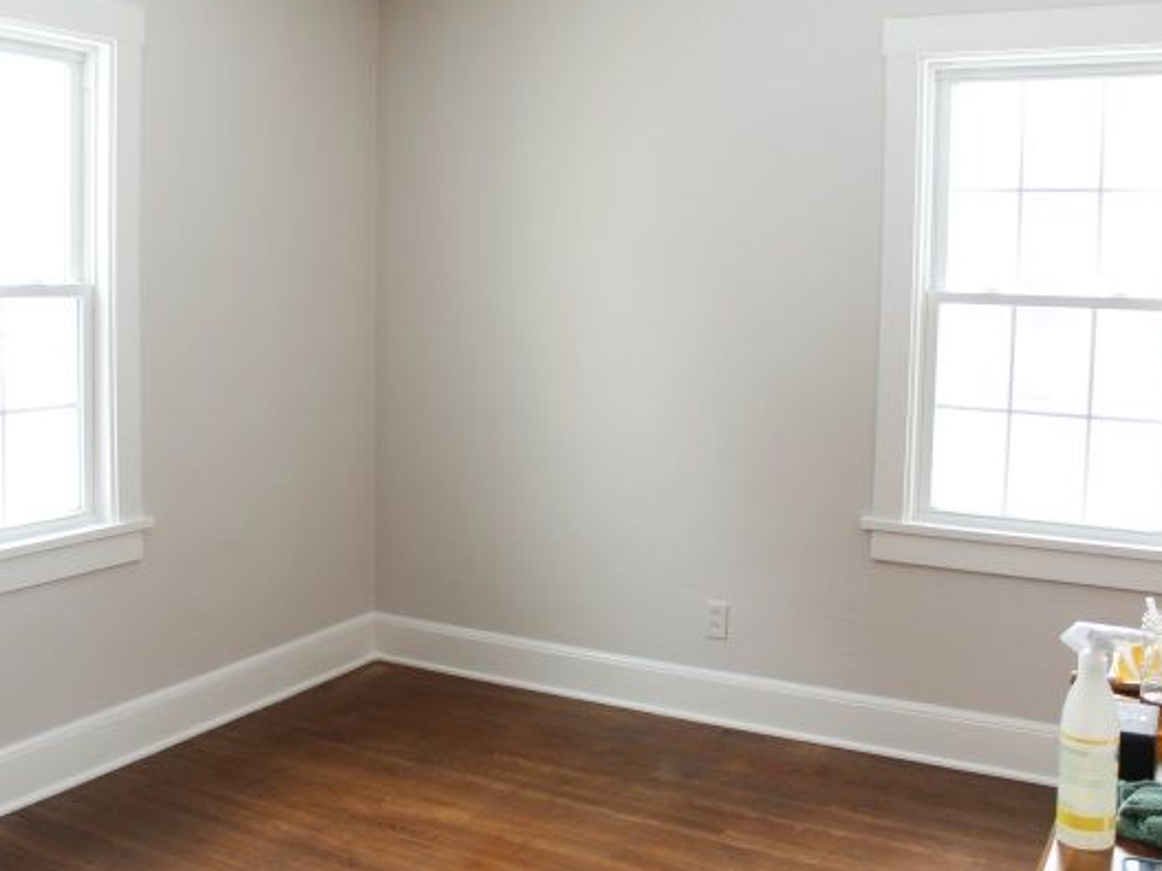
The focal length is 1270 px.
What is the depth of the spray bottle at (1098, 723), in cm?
176.7
